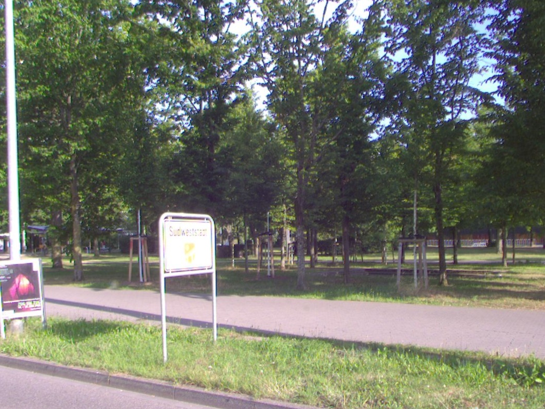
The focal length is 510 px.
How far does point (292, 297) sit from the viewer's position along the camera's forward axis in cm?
1153

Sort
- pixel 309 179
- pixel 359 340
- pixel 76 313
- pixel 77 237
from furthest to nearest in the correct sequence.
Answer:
pixel 77 237
pixel 309 179
pixel 76 313
pixel 359 340

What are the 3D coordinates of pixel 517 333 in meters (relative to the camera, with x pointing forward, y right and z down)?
(7.06, 3.45, 1.75)

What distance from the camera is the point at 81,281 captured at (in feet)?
57.5

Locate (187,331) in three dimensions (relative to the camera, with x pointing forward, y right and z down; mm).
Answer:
(7646, -1300, 1870)

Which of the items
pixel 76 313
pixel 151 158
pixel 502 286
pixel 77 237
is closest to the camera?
pixel 76 313

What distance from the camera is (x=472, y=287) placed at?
13.6 m

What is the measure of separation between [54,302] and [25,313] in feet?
12.2

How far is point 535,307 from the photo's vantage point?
9.29m

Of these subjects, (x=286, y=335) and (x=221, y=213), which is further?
(x=221, y=213)

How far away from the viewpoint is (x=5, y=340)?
779cm

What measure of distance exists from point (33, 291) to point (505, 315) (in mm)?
7827

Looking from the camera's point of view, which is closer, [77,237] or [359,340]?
[359,340]

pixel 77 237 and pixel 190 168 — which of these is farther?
pixel 77 237

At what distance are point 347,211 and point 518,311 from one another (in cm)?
772

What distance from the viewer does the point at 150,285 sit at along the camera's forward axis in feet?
50.0

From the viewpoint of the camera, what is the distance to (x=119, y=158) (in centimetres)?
1873

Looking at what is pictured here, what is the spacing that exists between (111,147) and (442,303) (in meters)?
12.6

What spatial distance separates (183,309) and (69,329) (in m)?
2.43

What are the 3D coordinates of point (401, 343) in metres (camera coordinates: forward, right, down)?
(6.64, 1.72, 1.77)

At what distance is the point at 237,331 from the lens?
25.0 ft

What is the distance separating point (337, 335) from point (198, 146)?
8935 mm

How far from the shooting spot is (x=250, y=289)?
13237 millimetres
